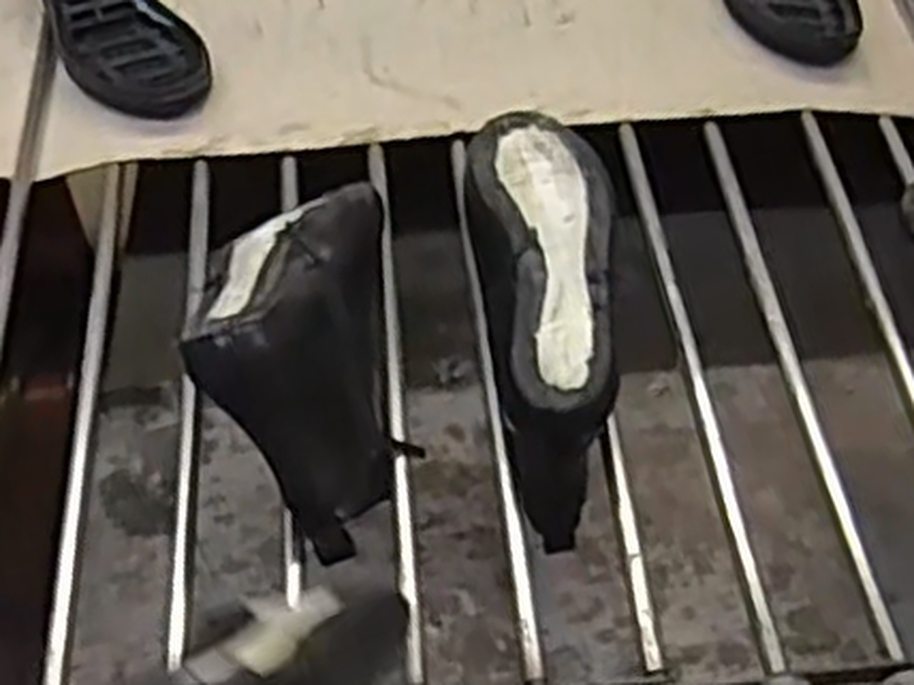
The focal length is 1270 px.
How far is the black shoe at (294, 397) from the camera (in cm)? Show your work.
Edges: (286, 211), (323, 566)
Physical size across the line of sight ≈ 19.2 cm
Apparent size = sqrt((323 - 286)^2 + (566 - 211)^2) = 357 px
Distance = focal length * physical size / apparent size = 1270 * 19.2 / 357 = 68.3 cm
